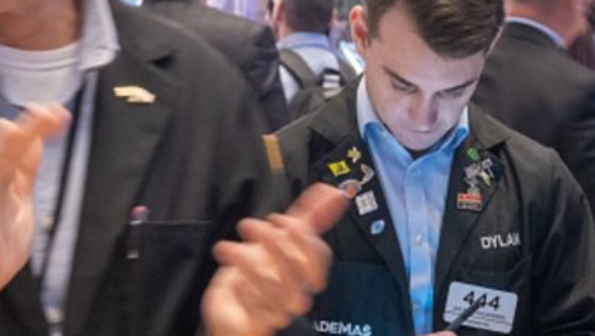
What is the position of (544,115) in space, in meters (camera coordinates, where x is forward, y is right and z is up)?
(4.04, 0.60, 0.13)

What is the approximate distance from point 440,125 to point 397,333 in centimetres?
36

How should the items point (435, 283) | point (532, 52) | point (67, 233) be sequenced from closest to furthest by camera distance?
1. point (67, 233)
2. point (435, 283)
3. point (532, 52)

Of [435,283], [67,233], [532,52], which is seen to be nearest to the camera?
[67,233]

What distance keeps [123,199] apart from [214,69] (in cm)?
26

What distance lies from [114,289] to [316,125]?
0.99 meters

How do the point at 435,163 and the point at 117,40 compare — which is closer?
the point at 117,40

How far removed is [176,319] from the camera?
2.02m

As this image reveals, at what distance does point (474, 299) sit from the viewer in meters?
2.82

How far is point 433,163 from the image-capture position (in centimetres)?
288

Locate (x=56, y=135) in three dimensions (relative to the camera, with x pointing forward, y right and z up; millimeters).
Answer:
(1923, -273, 37)

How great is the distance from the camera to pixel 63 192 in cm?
201

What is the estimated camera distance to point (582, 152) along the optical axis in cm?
402

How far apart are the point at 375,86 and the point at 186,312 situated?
95cm

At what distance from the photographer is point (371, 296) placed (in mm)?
2801

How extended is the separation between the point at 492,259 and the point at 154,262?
974 millimetres

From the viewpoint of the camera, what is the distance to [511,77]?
4116 millimetres

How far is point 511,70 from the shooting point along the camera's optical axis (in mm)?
4124

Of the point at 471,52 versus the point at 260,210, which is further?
the point at 471,52

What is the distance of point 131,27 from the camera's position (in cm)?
215

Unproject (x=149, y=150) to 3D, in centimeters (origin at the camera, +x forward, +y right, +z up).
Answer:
(203, -18, 2)

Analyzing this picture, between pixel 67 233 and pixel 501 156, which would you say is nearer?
pixel 67 233

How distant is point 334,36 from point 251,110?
4.53 m
